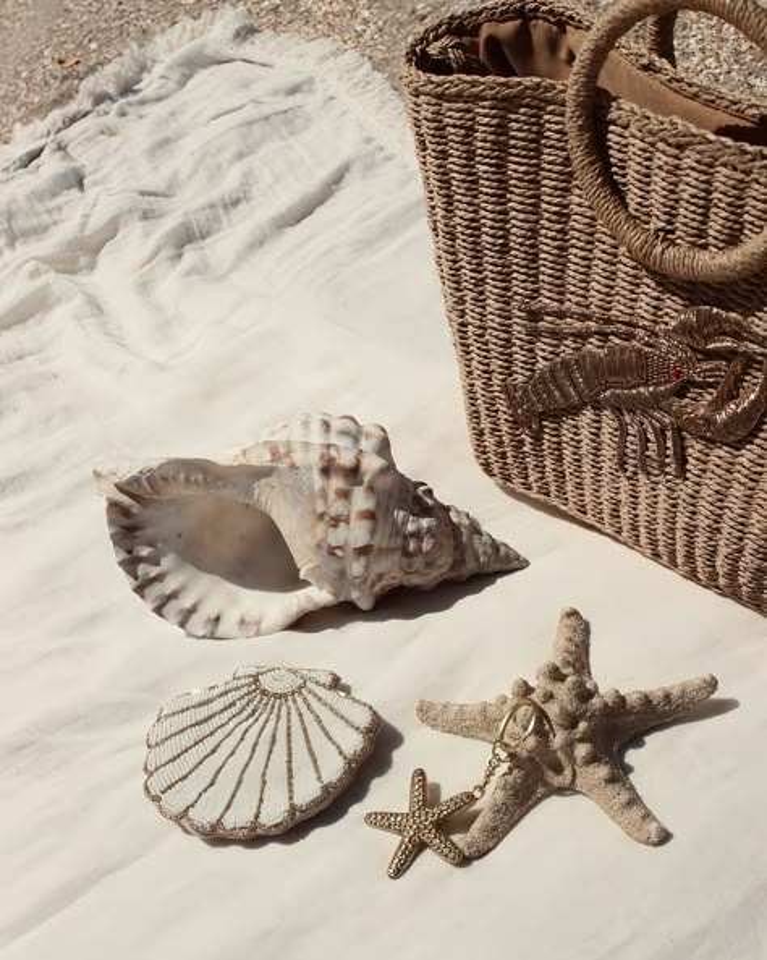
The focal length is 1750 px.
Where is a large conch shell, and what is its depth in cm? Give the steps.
Position in the image: (288, 531)
Edges: (114, 538), (518, 554)
Size in the image = √((518 − 114)² + (554 − 538)²) = 404 px
Physical size ≈ 23.3 cm
Depth = focal length × physical size ÷ size in the image = 1750 × 23.3 ÷ 404 = 100.9 cm
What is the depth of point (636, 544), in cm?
105.5
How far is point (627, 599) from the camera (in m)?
1.028
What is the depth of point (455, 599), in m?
1.043
